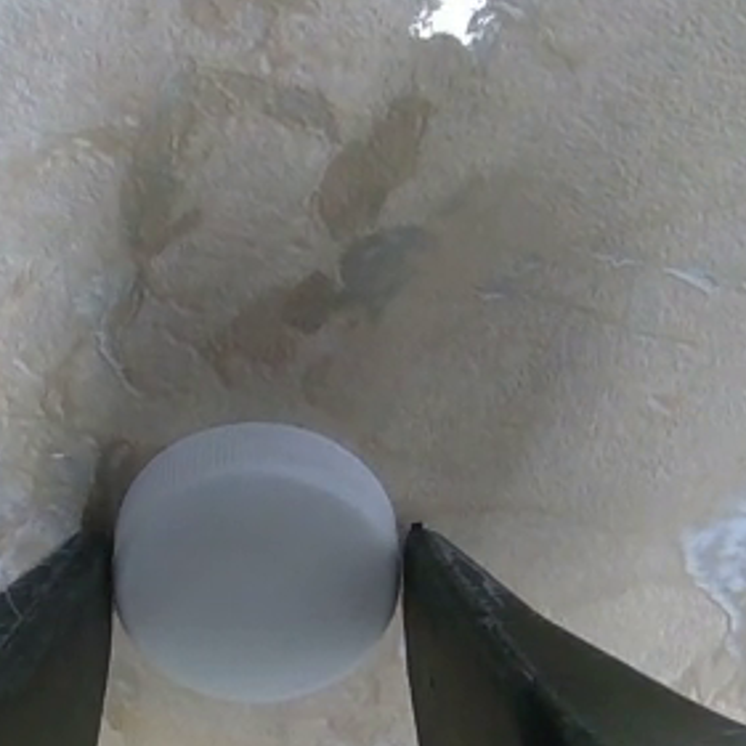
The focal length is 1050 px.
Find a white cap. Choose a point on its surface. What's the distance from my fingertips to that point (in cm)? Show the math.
Where the fingertips would meet: pixel (252, 553), depth: about 14.9 cm
White cap: pixel (256, 564), depth: about 13.7 cm
Ahead = object depth - fingertip depth = 13.7 - 14.9 = -1.2 cm
Right of the fingertips: about 0.1 cm
Down from the fingertips: about 0.0 cm
Total distance = sqrt(ahead^2 + right^2 + down^2) = sqrt((-1.2)^2 + 0.1^2 + 0.0^2) = 1.2 cm
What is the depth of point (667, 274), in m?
0.13
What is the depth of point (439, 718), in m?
0.12
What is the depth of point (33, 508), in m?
0.15
